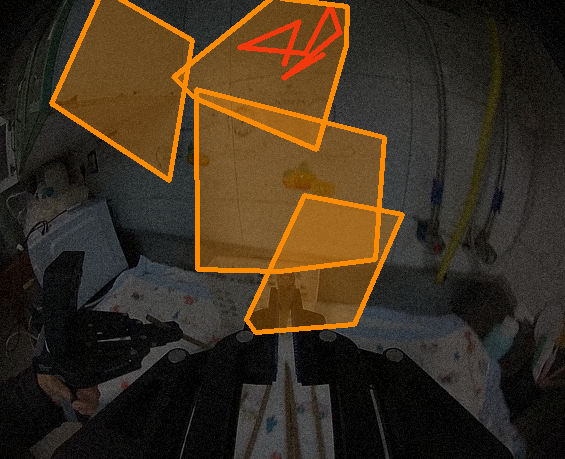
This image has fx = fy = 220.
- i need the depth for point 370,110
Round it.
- 12 inches
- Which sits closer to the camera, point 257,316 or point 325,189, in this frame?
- Point 257,316
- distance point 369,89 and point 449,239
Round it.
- 13 inches
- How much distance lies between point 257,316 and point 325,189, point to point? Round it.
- 13 inches
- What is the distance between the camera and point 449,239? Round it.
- 14 inches
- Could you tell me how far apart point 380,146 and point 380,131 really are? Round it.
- 1 inch
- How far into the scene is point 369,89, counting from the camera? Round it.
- 11 inches
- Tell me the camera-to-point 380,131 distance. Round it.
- 12 inches
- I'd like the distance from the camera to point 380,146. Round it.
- 13 inches
